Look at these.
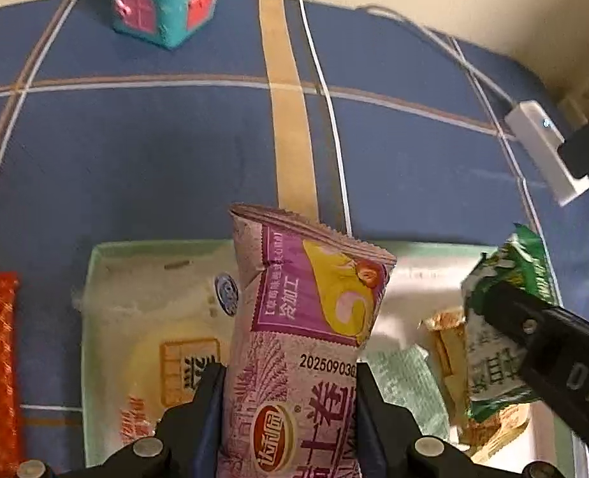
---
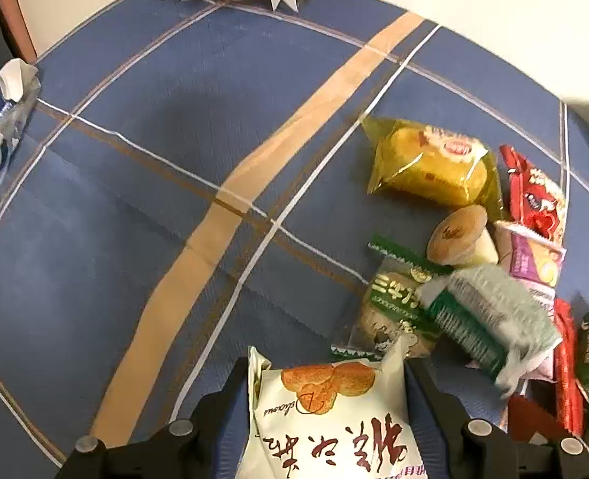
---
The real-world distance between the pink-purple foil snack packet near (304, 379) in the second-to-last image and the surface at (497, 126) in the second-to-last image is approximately 381 mm.
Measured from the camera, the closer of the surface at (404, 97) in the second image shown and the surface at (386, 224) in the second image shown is the surface at (386, 224) in the second image shown.
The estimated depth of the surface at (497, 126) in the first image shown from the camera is 370 mm.
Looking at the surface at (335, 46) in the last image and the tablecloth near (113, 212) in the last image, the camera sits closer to the tablecloth near (113, 212) in the last image.
